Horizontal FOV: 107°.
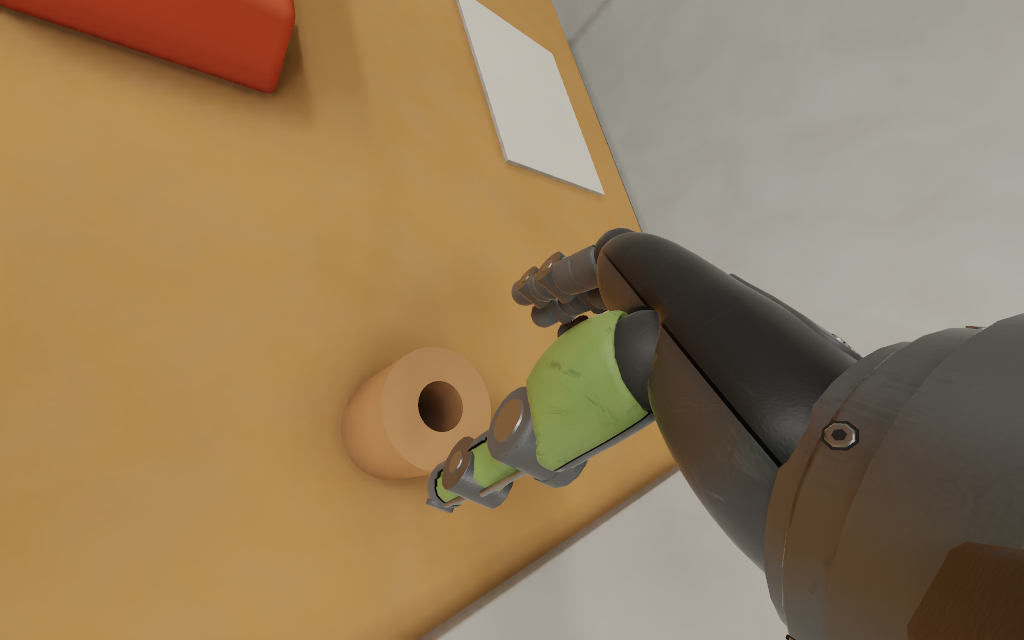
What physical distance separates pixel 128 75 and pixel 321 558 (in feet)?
0.975

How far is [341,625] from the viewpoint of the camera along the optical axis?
0.196 m

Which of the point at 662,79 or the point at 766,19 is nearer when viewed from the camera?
the point at 766,19

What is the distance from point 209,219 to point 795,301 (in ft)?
7.885

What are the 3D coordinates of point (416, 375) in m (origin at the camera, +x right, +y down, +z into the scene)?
(-0.052, 0.030, 0.207)

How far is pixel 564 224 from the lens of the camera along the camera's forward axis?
1.586 feet

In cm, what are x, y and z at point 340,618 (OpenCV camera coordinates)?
(-8.8, 15.4, 19.7)

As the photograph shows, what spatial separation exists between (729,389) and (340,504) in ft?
0.728

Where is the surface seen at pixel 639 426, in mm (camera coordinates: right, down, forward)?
(30, 25, 91)

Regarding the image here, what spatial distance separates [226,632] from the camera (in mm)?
169

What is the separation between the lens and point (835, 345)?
0.070m

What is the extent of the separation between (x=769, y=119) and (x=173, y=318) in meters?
2.637

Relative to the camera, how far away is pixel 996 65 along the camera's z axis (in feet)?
4.908

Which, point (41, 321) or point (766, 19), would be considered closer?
point (41, 321)

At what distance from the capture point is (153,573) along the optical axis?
0.531 feet

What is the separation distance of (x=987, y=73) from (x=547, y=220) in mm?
2283

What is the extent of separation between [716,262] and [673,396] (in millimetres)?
2498

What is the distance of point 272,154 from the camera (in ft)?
0.868

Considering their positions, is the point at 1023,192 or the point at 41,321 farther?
the point at 1023,192

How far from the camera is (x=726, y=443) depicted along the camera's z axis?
61mm

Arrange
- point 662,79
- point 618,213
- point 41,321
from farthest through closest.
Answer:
1. point 662,79
2. point 618,213
3. point 41,321

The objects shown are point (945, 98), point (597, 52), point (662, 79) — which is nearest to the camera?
point (945, 98)

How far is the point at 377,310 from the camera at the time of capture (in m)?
0.273
